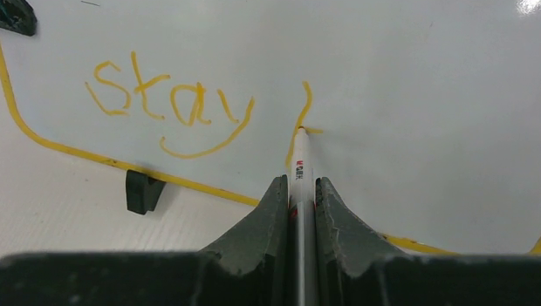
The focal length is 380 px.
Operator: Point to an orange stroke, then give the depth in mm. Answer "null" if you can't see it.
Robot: [304, 110], 212 millimeters
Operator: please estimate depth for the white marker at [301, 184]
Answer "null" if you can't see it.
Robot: 146 millimeters.
